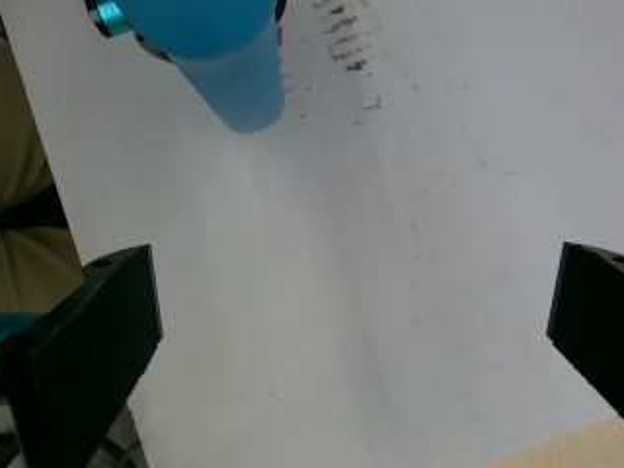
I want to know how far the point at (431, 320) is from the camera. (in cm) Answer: Seen from the camera, the point at (431, 320) lies at a depth of 31.0 cm.
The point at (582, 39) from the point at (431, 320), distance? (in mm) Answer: In the real scene, the point at (582, 39) and the point at (431, 320) are separated by 244 mm, point to point.
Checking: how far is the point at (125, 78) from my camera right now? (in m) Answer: In camera coordinates, the point at (125, 78) has a depth of 0.310 m.
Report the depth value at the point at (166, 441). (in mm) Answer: The camera sees the point at (166, 441) at a depth of 298 mm.
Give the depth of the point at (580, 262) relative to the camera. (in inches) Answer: In camera coordinates, the point at (580, 262) has a depth of 3.7 in.
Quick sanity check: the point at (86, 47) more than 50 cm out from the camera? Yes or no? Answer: No
